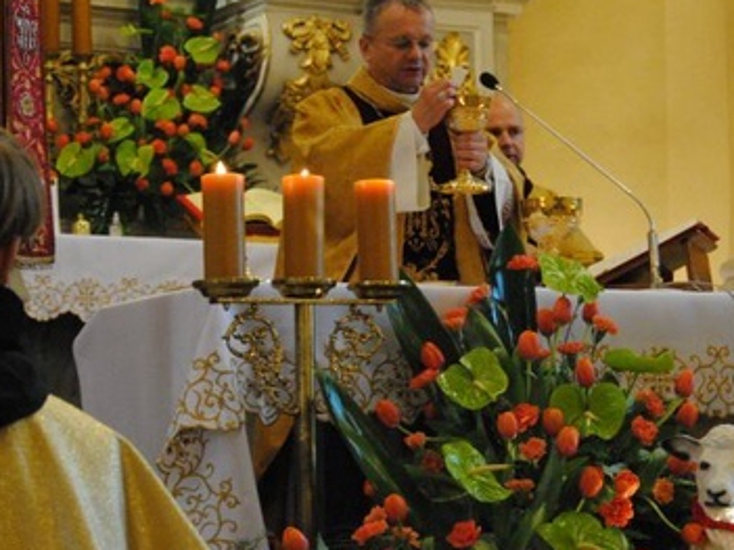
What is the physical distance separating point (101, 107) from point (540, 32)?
9.65 ft

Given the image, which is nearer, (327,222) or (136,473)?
(136,473)

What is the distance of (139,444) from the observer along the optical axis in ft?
14.6

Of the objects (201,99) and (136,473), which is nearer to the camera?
(136,473)

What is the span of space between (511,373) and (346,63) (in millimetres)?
3749

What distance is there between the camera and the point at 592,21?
31.7 ft

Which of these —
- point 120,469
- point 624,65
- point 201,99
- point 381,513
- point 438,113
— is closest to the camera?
point 120,469

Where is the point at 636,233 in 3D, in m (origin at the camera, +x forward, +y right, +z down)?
(9.30, 1.14, -0.18)

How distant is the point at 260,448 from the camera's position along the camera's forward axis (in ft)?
14.8

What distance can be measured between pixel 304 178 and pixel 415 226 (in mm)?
1621

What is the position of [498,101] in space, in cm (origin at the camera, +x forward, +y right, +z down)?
(650, 39, -51)

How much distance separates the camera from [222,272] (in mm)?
3967

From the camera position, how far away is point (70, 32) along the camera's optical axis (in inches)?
299

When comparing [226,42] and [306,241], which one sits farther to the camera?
[226,42]

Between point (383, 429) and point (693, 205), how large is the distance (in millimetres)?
5656

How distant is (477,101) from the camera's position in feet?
16.5

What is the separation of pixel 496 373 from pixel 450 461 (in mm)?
256

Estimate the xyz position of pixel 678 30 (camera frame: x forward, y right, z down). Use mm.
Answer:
(9664, 1363, -1071)

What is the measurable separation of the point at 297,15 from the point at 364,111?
1.91 m

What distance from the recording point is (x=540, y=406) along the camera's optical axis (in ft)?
13.4

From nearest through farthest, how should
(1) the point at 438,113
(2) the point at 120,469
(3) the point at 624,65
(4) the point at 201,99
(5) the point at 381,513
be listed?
(2) the point at 120,469
(5) the point at 381,513
(1) the point at 438,113
(4) the point at 201,99
(3) the point at 624,65

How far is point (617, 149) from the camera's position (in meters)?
9.56

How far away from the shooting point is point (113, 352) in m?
4.52
